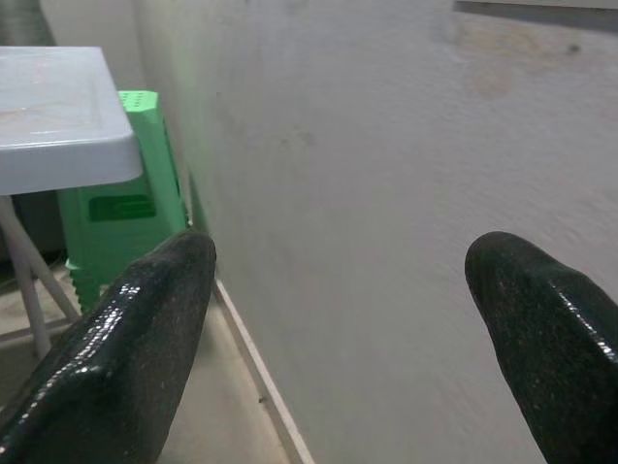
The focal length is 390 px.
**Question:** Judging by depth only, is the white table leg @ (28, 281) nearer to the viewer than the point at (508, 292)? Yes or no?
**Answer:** No

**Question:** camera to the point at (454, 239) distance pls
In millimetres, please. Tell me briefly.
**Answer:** The point at (454, 239) appears at a camera distance of 296mm.

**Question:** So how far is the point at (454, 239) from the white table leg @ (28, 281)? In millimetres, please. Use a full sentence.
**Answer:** The point at (454, 239) and the white table leg @ (28, 281) sit about 926mm from each other.

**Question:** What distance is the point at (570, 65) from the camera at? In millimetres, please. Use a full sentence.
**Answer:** The distance between the camera and the point at (570, 65) comes out to 203mm.

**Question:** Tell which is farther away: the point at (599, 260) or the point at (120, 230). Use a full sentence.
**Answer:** Of the point at (599, 260) and the point at (120, 230), the one farther from the camera is the point at (120, 230).

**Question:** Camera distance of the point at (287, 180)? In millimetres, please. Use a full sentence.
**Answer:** The z-distance from the camera to the point at (287, 180) is 567mm.

